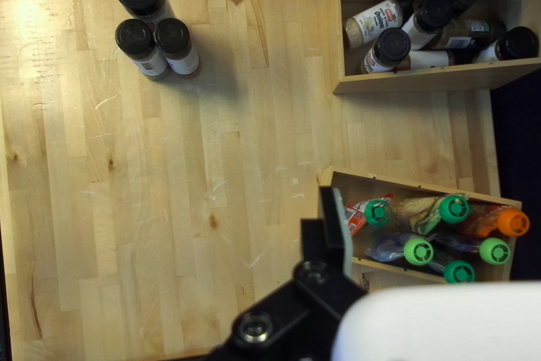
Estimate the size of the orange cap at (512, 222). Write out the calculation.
True size ≈ 3.5 cm
Edges: (498, 218), (528, 228)
Apparent size = sqrt((528 - 498)^2 + (228 - 218)^2) = 32 px
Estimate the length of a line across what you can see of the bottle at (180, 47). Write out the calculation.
True size ≈ 4.1 cm
Edges: (162, 54), (192, 43)
Apparent size = sqrt((192 - 162)^2 + (54 - 43)^2) = 32 px
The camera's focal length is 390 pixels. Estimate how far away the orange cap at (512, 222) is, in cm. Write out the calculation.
Depth = focal length * true size / apparent size = 390 * 3.5 / 32 = 42.7 cm
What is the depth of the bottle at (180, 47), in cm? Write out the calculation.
Depth = focal length * true size / apparent size = 390 * 4.1 / 32 = 50.0 cm
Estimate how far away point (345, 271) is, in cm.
12.1
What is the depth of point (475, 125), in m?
0.63
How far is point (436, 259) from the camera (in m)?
0.58
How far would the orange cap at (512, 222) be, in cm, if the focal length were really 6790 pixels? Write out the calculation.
Depth = focal length * true size / apparent size = 6790 * 3.5 / 32 = 742.7 cm
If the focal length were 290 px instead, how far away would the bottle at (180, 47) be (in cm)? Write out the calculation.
Depth = focal length * true size / apparent size = 290 * 4.1 / 32 = 37.2 cm
